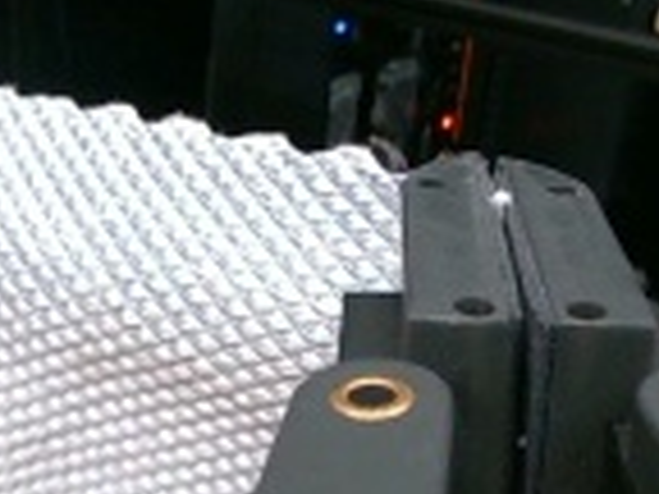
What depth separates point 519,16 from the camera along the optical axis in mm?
1034

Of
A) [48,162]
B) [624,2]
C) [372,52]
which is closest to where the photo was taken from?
[48,162]

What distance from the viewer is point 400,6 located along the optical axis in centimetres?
110.8

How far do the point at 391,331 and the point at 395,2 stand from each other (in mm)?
1060

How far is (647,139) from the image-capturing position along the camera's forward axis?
1.915 metres

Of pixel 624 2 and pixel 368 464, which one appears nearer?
pixel 368 464

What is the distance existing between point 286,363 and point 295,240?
0.018 metres

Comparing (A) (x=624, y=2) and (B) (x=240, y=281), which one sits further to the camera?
(A) (x=624, y=2)

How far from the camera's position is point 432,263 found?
8.8 centimetres

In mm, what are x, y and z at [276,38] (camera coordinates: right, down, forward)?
(-75, -307, 1464)

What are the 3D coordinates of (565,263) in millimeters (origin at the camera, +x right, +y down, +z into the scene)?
(21, 1, 87)

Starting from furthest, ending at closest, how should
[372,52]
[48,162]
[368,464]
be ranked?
1. [372,52]
2. [48,162]
3. [368,464]

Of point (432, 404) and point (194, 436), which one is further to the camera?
point (194, 436)

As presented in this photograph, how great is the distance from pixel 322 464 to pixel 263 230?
0.243ft

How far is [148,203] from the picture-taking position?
14.5 centimetres

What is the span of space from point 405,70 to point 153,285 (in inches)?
73.86

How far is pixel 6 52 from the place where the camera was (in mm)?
1463

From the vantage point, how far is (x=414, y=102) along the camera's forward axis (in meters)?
2.023

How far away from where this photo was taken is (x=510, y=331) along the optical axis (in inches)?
3.12

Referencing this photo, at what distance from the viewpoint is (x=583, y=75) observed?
1.587 m

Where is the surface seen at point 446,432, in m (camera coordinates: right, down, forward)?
(0.008, 0.013, 0.067)

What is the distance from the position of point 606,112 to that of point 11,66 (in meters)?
0.879
